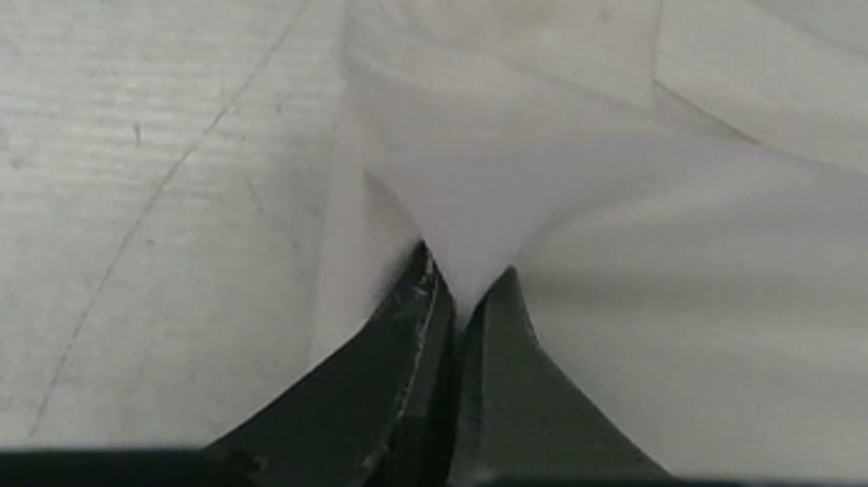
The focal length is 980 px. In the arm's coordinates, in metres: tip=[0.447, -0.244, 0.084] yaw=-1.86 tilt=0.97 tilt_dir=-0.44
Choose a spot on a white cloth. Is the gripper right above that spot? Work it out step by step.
White cloth: pixel (807, 258)
Where the gripper would land: (416, 269)
Gap right in the picture ≈ 0.076 m
Gap up in the picture ≈ 0.003 m
Picture right, in the arm's axes = (cos(yaw), sin(yaw)) = (cos(-1.86), sin(-1.86)) = (-0.285, -0.958)
Picture up, in the arm's axes = (-sin(yaw), cos(yaw)) = (0.958, -0.285)
Move = gap right × picture right + gap up × picture up = 0.076 × (-0.285, -0.958) + 0.003 × (0.958, -0.285) = (-0.019, -0.074) m
New position = tip + move = (0.447, -0.244) + (-0.019, -0.074) = (0.428, -0.318) m
Length of the move = √((-0.019)² + (-0.074)²) = 0.076 m
Lined up (within 0.02 m)? 0.076 ≥ 0.02, so no
